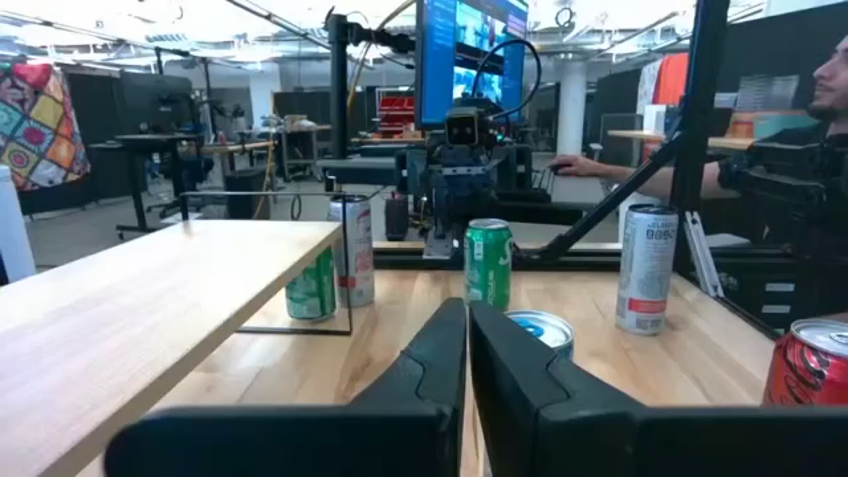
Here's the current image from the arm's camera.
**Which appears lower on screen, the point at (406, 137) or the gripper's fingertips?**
the gripper's fingertips

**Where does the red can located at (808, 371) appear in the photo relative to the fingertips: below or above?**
below

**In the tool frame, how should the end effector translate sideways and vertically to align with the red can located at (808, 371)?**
right: 22.8 cm, down: 11.2 cm

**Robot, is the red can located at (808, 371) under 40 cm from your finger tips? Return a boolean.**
true

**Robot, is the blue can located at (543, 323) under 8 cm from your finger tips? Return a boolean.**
false

